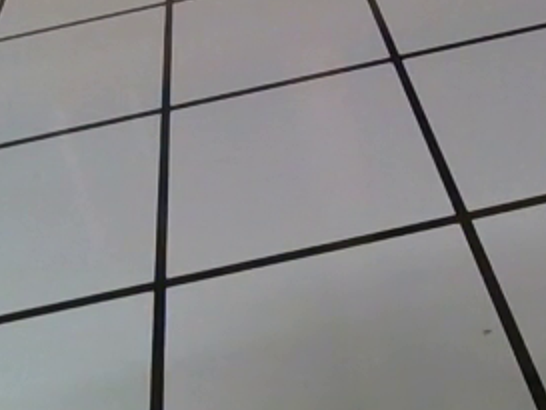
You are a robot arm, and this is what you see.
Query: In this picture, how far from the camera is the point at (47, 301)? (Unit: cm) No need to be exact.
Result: Somewhere near 27cm.
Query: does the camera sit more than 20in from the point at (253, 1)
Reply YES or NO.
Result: NO
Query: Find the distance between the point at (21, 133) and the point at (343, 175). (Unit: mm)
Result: I'd say 149mm.
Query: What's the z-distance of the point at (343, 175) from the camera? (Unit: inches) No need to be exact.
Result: 11in, roughly.
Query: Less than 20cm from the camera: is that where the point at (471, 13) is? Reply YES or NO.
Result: NO
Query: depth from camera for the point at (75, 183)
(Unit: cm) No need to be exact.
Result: Depth: 31cm.
